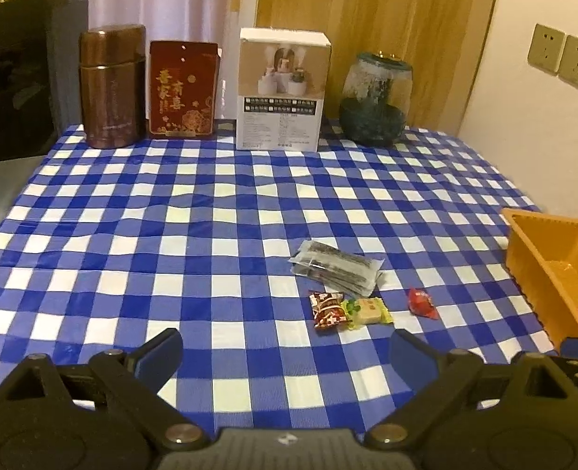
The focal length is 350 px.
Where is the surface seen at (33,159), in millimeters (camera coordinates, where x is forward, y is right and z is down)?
(666, -613, -188)

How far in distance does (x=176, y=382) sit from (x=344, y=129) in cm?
53.5

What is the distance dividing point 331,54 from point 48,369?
68.1 centimetres

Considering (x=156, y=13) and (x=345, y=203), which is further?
(x=156, y=13)

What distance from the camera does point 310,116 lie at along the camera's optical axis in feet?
1.761

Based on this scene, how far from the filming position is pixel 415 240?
1.387 ft

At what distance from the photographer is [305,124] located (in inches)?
21.49

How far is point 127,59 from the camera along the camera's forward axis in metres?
0.455

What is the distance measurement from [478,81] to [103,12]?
4.547 ft

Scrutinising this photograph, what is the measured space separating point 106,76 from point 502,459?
586 mm

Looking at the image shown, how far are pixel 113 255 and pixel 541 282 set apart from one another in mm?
471

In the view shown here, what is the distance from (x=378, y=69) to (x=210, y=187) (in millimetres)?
346

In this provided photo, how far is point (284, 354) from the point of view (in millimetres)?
279

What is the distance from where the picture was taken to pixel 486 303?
0.347 metres

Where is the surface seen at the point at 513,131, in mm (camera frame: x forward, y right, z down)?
(605, 471, -220)

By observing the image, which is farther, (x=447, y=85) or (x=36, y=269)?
(x=447, y=85)

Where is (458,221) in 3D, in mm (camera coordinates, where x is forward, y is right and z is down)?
(473, 249, -21)

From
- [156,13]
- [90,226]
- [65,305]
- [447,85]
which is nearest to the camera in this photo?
[65,305]

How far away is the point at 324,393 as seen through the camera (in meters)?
0.254

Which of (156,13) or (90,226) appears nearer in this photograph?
(90,226)

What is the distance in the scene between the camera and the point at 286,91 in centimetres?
50.5

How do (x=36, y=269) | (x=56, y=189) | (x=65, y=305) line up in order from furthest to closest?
(x=56, y=189) > (x=36, y=269) > (x=65, y=305)

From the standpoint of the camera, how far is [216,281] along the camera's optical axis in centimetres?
33.2
